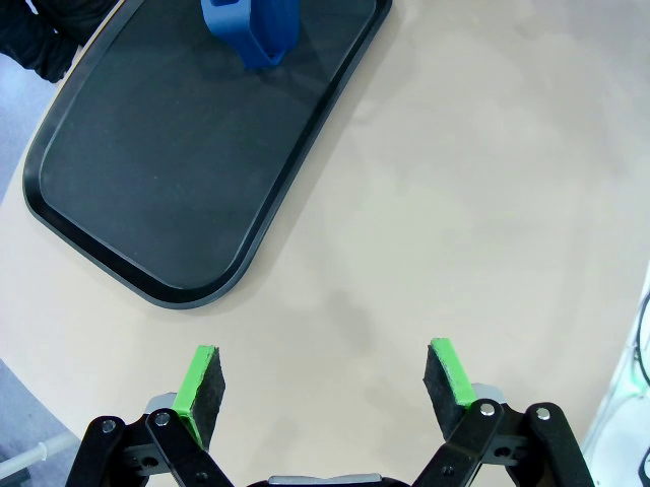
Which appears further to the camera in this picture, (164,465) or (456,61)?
(456,61)

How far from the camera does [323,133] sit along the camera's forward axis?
264mm

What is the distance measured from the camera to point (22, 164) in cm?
28.6

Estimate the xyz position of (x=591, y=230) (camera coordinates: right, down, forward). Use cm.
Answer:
(21.6, -1.6, 24.1)

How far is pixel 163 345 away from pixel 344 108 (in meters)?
0.23

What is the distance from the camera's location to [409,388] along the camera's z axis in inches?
9.43

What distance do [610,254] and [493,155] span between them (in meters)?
0.13

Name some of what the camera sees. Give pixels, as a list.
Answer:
- mug [255,30]

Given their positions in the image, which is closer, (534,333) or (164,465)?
(164,465)

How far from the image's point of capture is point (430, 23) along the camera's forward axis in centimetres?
26.9

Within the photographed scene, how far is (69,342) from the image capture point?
261 millimetres

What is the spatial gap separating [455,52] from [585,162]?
5.68 inches

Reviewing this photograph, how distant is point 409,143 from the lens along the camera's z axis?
0.26m

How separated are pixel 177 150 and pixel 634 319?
406 mm

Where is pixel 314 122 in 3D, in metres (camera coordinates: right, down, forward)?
(-0.007, -0.096, 0.262)

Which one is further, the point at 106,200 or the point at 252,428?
the point at 106,200

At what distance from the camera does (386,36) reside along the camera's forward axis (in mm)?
270

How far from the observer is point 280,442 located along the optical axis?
0.24 meters
